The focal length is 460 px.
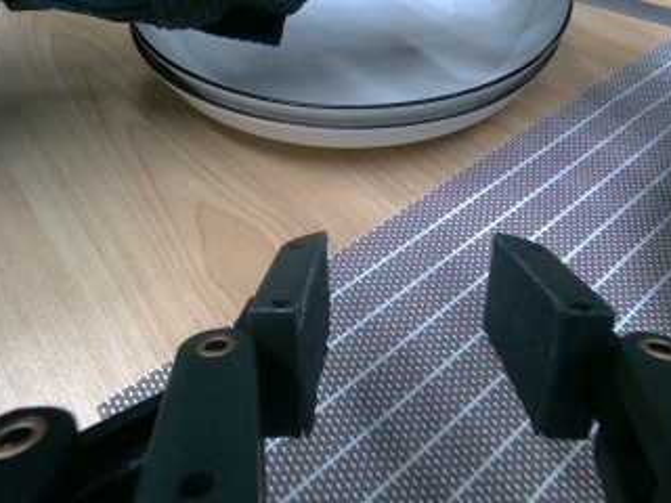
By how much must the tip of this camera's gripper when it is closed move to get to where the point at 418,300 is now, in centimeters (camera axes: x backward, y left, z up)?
(-3.0, -1.0, -0.9)

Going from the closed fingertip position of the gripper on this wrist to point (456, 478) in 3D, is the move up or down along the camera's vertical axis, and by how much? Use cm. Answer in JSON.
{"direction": "down", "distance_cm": 5.1}

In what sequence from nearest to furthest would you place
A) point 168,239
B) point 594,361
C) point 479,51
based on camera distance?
1. point 594,361
2. point 168,239
3. point 479,51

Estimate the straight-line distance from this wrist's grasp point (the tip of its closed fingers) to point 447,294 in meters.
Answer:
0.038

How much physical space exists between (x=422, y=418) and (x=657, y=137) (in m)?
0.156

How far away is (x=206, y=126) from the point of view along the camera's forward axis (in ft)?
0.632

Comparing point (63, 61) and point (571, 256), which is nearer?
point (571, 256)

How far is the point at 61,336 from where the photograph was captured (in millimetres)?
140

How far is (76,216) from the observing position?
167 mm

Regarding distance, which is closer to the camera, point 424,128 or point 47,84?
point 424,128

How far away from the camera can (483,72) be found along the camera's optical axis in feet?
0.597

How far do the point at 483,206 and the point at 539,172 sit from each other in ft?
0.099

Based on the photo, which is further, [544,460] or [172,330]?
[172,330]

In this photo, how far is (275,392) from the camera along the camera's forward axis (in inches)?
2.93

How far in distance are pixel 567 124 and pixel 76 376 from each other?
20.1 centimetres

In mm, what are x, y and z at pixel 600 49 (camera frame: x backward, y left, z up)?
(-220, -133, 102)

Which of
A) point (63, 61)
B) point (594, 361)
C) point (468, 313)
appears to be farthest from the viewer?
point (63, 61)

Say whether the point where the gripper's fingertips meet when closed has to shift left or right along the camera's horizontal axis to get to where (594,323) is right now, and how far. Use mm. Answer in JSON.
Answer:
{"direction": "right", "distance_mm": 23}

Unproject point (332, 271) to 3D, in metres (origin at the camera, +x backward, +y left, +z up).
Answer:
(-0.150, 0.001, -0.007)

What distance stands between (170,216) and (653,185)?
0.592 ft

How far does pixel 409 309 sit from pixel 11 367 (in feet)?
0.383

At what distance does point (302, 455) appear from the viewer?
0.118 meters

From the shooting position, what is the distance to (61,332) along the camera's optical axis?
0.464ft

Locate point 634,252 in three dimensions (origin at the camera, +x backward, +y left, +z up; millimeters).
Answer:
(-149, -102, 0)

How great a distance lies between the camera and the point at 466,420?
12.1 cm

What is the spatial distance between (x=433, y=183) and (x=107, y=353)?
122 mm

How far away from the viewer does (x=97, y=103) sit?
0.668 feet
